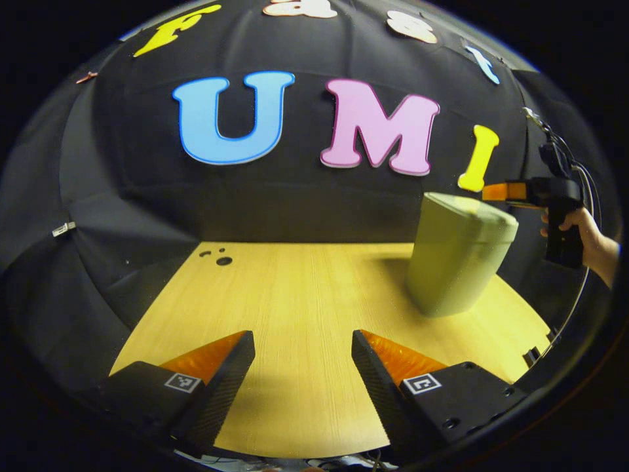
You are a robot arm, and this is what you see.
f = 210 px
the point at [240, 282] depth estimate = 540 millimeters
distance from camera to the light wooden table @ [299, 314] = 445 millimeters
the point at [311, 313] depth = 454 millimeters
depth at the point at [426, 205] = 431 millimeters
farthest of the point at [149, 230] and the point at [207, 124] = the point at [149, 230]
